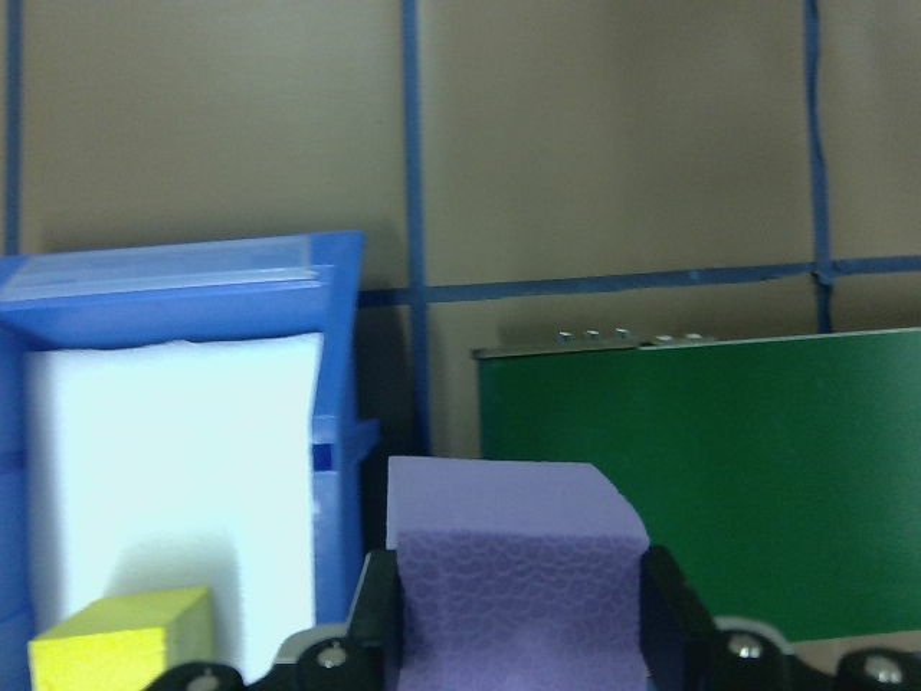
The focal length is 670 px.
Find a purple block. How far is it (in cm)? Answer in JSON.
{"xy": [520, 554], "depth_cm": 14.0}
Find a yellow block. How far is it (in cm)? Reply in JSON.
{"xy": [125, 639], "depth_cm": 29.6}
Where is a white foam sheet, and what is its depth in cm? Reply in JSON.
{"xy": [170, 464], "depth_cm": 35.4}
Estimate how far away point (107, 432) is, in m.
0.354
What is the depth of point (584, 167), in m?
0.399
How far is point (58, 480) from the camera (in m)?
0.352
